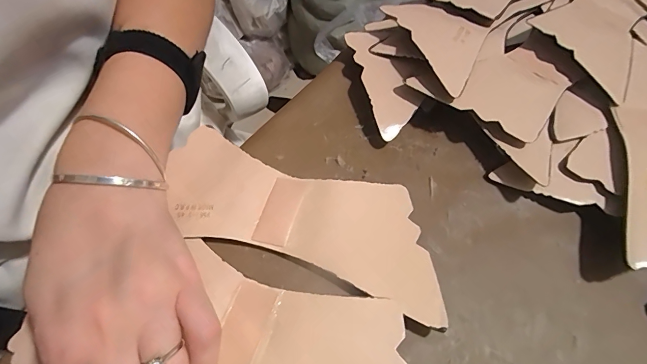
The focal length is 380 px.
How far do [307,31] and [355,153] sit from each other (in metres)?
1.032

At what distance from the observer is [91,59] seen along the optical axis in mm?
262

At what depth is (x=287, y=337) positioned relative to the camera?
8.41 inches

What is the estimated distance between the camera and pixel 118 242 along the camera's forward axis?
0.171 meters

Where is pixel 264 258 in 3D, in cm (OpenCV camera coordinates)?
(-3.9, 5.0, 24.4)

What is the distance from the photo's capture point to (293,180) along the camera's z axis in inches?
10.58

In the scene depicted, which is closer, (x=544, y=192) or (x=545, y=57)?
(x=544, y=192)

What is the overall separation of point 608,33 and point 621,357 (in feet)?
0.949

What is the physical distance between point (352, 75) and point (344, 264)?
0.171 metres

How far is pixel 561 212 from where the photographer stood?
27.7 centimetres

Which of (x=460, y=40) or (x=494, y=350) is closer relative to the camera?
(x=494, y=350)

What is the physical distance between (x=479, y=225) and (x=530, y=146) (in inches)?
2.92

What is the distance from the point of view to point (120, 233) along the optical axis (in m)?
0.174

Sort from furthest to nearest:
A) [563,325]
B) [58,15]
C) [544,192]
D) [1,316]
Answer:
[1,316], [544,192], [563,325], [58,15]

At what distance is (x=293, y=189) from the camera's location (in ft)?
0.874

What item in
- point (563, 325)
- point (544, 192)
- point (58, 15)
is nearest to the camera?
point (58, 15)

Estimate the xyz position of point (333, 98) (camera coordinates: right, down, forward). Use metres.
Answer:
(0.008, -0.072, 0.328)

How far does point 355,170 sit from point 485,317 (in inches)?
5.12

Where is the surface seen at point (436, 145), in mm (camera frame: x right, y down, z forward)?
(90, -29, 303)

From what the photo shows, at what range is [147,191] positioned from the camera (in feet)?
0.651

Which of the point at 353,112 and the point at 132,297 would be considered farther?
the point at 353,112

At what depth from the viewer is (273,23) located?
1.243 m

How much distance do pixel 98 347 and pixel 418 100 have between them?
0.853ft
